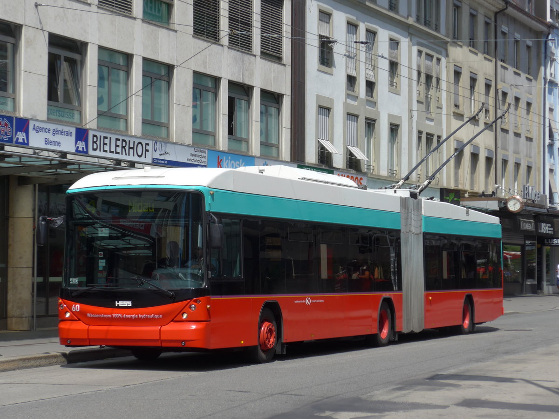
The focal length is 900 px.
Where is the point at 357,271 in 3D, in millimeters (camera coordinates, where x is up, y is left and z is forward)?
(-1153, -1447, 16766)

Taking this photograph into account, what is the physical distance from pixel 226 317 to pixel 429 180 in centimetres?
1542

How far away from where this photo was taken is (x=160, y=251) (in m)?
12.3

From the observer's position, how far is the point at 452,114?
40.8 m

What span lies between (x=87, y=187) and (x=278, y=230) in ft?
10.1

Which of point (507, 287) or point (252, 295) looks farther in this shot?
point (507, 287)

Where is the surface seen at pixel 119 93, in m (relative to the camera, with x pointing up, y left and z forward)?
(2.85, 3.93, 22.30)

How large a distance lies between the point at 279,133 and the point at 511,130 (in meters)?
22.3

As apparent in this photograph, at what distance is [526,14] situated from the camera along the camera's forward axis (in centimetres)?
4831

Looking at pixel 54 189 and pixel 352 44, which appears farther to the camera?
pixel 352 44

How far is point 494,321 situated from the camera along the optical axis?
89.9 feet

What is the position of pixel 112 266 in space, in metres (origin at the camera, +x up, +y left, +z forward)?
(-0.79, 2.35, 12.66)

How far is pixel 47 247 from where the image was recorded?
811 inches

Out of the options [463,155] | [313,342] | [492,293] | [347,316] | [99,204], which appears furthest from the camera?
[463,155]

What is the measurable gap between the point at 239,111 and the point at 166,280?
49.4 ft

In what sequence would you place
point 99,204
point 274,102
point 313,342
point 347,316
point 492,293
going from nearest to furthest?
1. point 99,204
2. point 347,316
3. point 313,342
4. point 492,293
5. point 274,102

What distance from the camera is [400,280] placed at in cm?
1844

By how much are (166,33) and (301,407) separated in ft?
53.3

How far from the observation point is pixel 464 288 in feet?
70.3

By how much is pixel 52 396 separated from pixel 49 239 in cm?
1135

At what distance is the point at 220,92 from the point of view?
84.5 ft

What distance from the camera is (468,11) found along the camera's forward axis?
42688 mm
